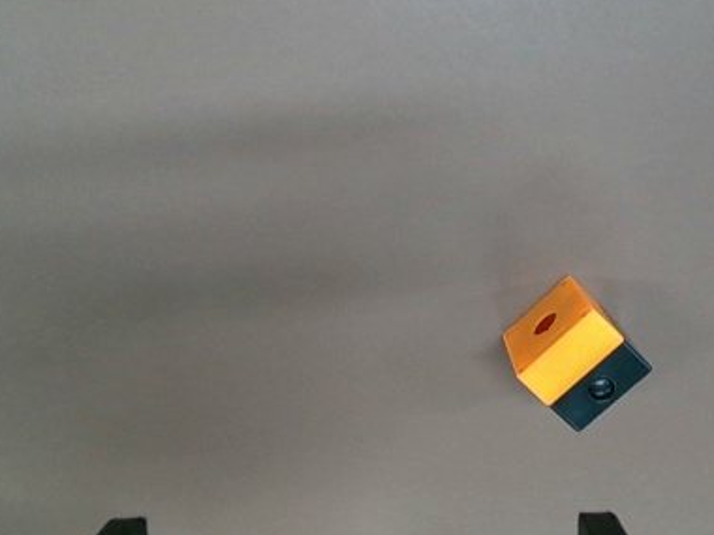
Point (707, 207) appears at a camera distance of 20.6 inches.
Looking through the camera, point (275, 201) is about 21.3 inches away.
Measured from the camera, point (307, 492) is 24.3 inches away.
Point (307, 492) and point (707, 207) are 15.5 inches apart.
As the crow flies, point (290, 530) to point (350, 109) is 14.2 inches.
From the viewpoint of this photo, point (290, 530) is 24.8 inches away.
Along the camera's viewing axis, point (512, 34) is 19.5 inches out.
